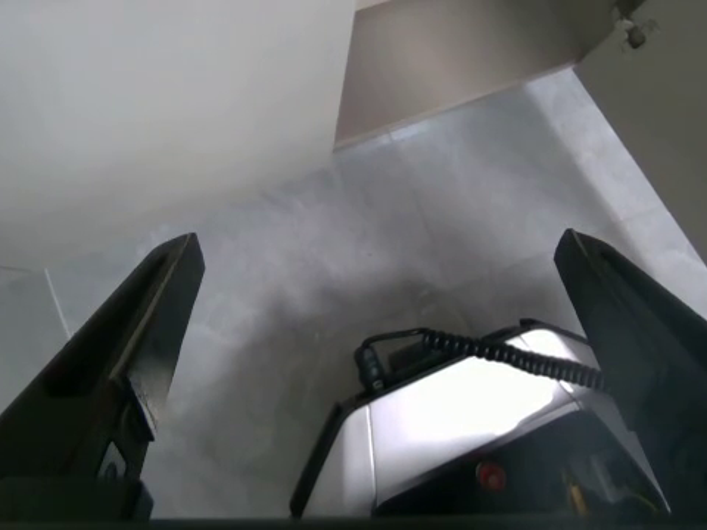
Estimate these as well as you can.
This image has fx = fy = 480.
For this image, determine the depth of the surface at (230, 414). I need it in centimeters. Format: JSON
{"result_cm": 68.0}

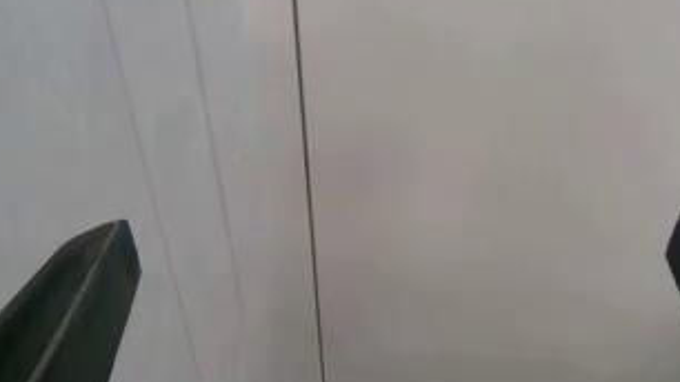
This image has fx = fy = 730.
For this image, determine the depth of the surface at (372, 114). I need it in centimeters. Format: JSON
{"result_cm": 51.1}

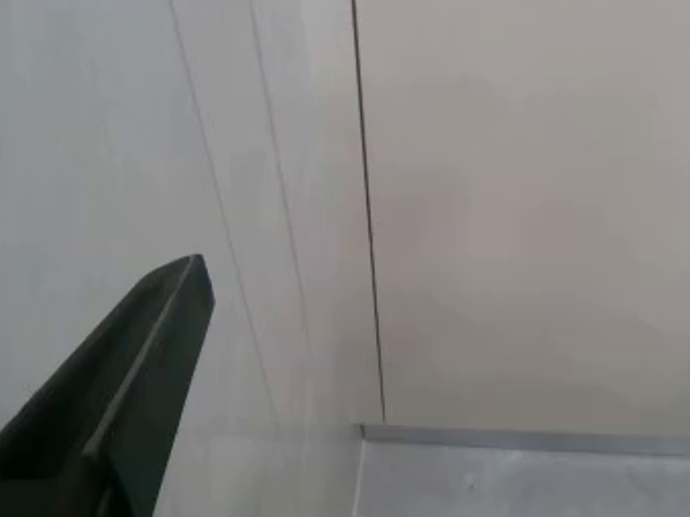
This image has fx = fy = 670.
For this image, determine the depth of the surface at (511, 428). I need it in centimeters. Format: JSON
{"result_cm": 70.9}

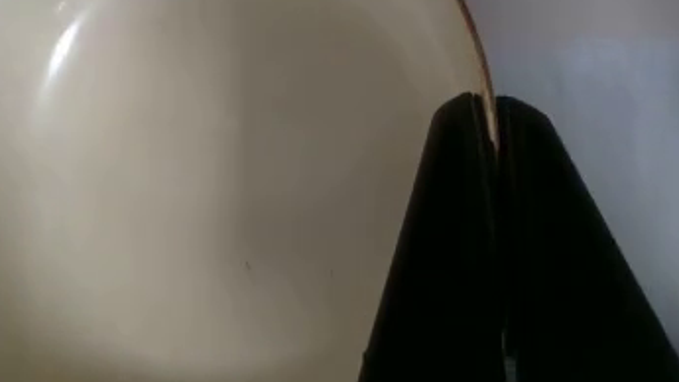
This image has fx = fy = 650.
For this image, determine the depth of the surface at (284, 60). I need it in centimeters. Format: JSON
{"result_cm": 17.6}

